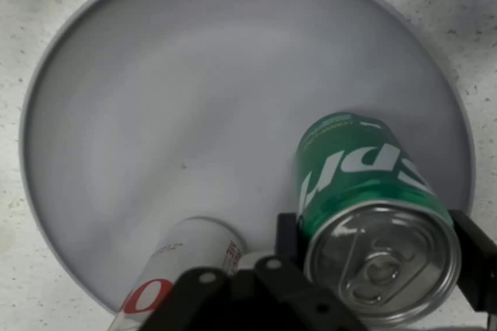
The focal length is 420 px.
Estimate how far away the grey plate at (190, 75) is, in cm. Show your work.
Physical size ≈ 24.1 cm
Opposite edges: (24, 174), (432, 57)
Apparent size = √((432 - 24)² + (174 - 57)²) = 424 px
Distance = focal length × physical size / apparent size = 420 × 24.1 / 424 = 23.9 cm
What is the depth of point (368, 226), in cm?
13.7
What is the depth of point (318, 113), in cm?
23.6
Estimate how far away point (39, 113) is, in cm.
24.0
